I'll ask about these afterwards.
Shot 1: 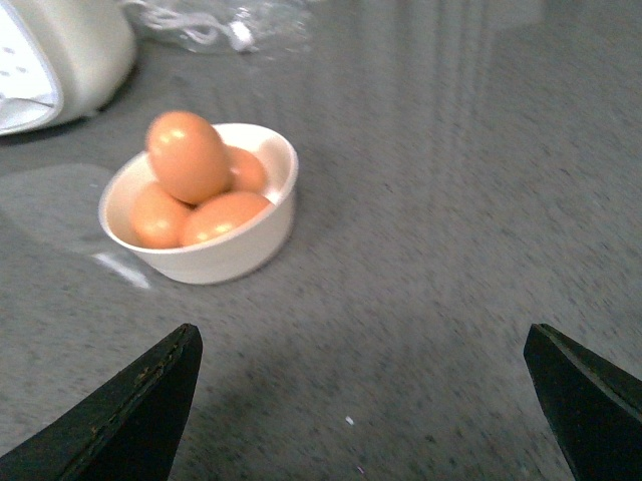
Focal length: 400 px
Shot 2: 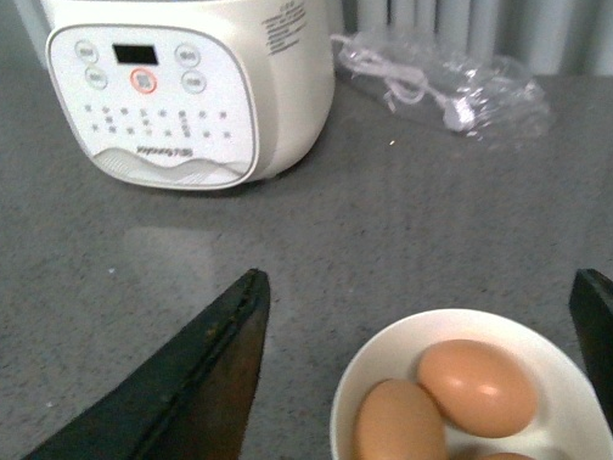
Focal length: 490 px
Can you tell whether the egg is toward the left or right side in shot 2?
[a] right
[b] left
[a] right
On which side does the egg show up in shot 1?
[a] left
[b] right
[a] left
